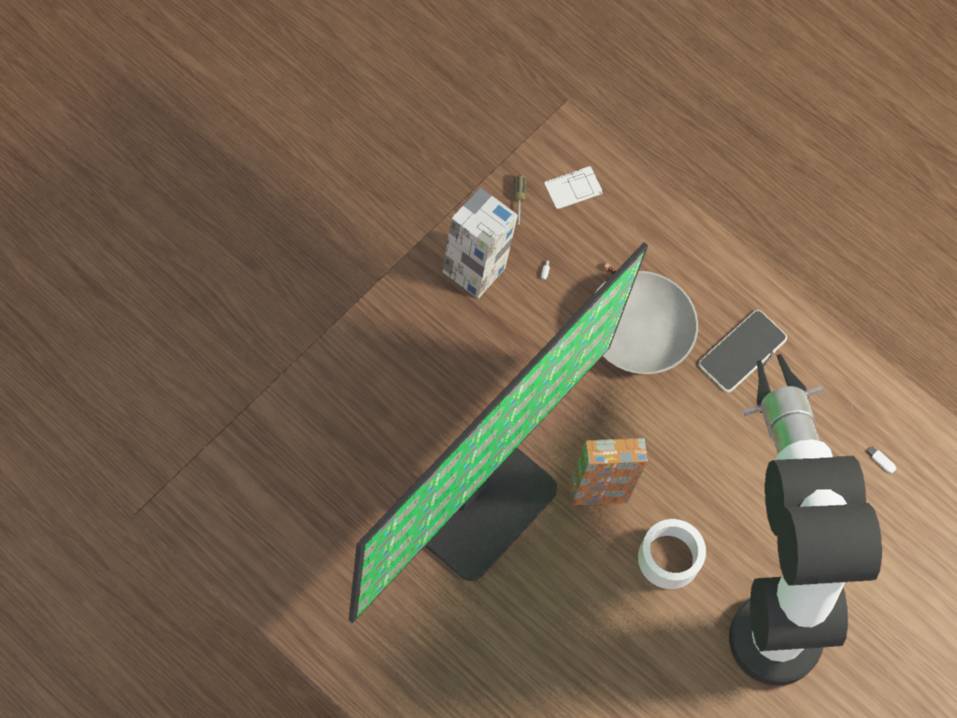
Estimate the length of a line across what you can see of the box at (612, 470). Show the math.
True size ~ 11.0 cm
Edge pixels: (573, 473), (642, 469)
Size in pixels = sqrt((642 - 573)**2 + (473 - 469)**2) = 69 px
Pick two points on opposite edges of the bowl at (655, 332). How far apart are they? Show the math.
True size ~ 16.4 cm
Edge pixels: (639, 373), (676, 284)
Size in pixels = sqrt((676 - 639)**2 + (373 - 284)**2) = 96 px
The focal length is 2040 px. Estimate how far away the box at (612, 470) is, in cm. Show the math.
Depth = focal length * true size / size in pixels = 2040 * 11.0 / 69 = 325.2 cm
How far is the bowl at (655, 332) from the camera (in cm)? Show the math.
Depth = focal length * true size / size in pixels = 2040 * 16.4 / 96 = 348.5 cm
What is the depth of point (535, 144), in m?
3.451
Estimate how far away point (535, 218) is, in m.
3.397
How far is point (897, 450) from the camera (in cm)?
329.2
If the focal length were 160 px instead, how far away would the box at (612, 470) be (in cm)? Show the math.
Depth = focal length * true size / size in pixels = 160 * 11.0 / 69 = 25.5 cm
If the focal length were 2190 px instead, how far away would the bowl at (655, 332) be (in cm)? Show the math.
Depth = focal length * true size / size in pixels = 2190 * 16.4 / 96 = 374.1 cm
